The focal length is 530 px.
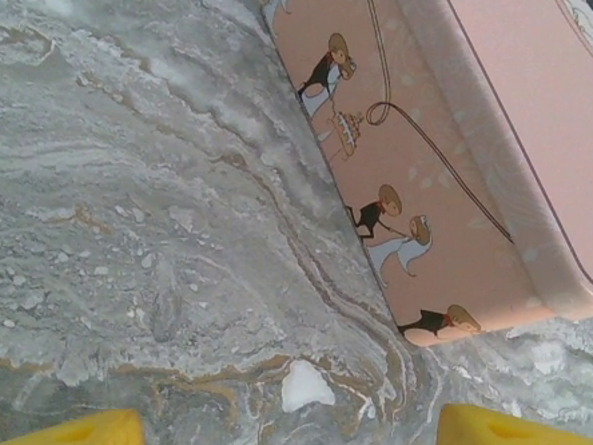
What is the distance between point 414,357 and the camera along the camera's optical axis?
21.5cm

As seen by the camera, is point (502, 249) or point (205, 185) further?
point (205, 185)

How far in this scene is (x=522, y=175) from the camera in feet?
0.495

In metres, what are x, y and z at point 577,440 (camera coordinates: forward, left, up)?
(0.075, -0.040, -0.031)

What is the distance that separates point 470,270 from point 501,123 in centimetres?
5.0

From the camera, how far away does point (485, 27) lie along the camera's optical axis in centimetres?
16.6

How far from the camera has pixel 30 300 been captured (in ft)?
0.515

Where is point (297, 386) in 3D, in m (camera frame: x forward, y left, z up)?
(0.187, 0.000, -0.059)

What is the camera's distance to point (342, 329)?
8.04 inches

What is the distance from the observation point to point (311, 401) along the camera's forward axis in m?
0.188

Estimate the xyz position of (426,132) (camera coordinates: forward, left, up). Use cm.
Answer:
(17.9, -4.4, 3.0)

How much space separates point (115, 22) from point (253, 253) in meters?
0.106

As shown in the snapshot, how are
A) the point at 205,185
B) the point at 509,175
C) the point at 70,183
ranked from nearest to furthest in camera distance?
the point at 509,175
the point at 70,183
the point at 205,185

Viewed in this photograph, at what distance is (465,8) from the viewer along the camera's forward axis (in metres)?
0.165

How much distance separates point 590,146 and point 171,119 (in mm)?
147

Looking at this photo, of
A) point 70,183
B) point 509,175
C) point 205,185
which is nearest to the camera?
point 509,175

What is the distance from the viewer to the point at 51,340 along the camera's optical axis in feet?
0.511

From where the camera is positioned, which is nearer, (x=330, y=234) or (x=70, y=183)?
(x=70, y=183)

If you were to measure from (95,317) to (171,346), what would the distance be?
2.6cm

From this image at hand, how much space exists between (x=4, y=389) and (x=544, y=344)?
0.753 ft

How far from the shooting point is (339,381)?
0.196 meters

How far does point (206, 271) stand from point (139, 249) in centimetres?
2.5

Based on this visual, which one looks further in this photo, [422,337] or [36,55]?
[422,337]
